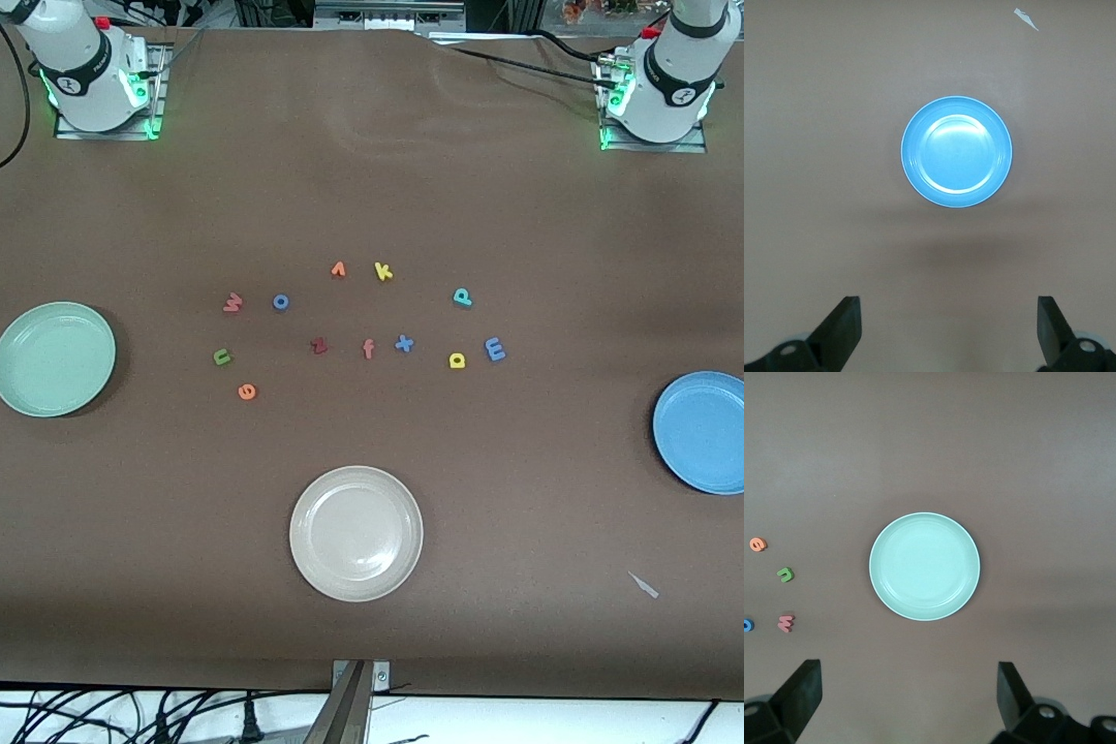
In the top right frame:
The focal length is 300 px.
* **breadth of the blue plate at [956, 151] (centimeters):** 19.9
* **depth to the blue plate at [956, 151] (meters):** 0.551
